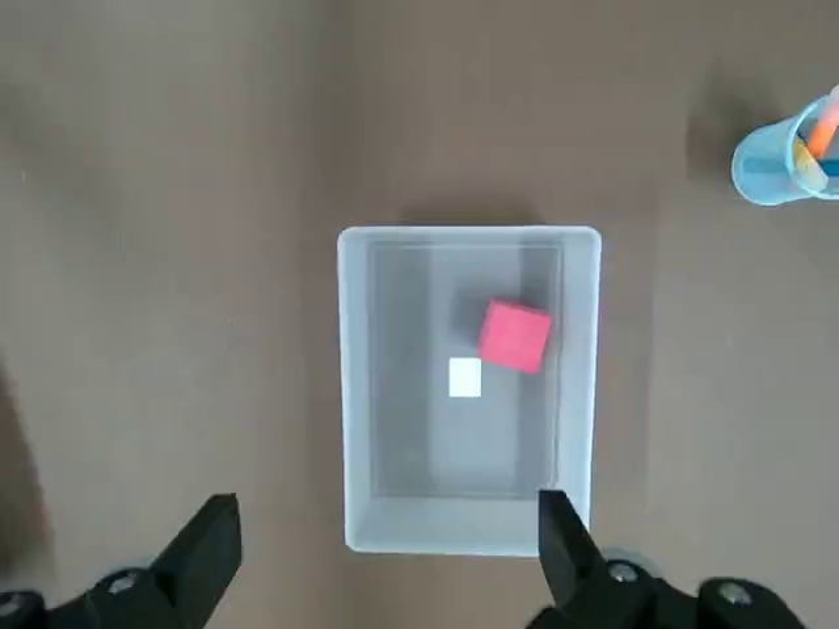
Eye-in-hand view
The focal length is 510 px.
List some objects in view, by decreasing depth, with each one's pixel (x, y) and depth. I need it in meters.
1. white plastic bin: [428, 471]; 0.596 m
2. pink cube: [513, 336]; 0.503 m
3. light blue cup: [763, 171]; 0.482 m

